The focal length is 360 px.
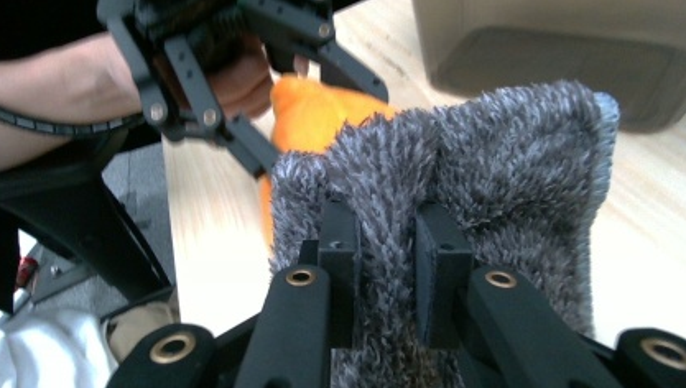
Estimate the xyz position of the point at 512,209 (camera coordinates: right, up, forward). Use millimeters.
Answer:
(41, -4, 87)

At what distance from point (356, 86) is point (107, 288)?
131.2 cm

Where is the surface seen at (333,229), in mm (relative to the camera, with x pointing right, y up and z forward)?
(-2, -8, 77)

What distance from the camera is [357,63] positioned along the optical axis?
0.159 metres

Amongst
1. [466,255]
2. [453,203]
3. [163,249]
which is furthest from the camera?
[163,249]

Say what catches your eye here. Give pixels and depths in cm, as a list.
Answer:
- fuzzy grey sock (454, 176): 8.7 cm

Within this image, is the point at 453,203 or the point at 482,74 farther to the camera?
the point at 482,74

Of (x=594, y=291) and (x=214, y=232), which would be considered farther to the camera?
(x=214, y=232)

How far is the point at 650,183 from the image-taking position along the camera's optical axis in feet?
0.753

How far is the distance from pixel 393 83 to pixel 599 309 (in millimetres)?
260

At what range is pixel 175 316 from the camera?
1.129 ft

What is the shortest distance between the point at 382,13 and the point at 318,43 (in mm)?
347

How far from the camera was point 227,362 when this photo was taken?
0.063 m

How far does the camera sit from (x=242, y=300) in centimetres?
24.7

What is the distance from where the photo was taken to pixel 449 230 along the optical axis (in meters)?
0.074

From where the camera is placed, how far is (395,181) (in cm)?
8.2

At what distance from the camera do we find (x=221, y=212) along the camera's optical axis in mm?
305

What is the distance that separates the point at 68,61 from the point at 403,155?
276mm
